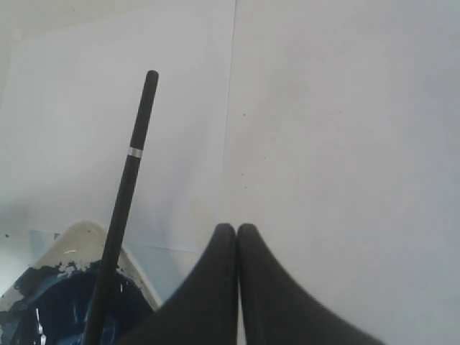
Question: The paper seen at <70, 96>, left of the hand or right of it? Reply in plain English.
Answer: Left, that's it.

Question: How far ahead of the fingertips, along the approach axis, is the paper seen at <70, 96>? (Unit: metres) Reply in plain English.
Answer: Around 0.254m forward.

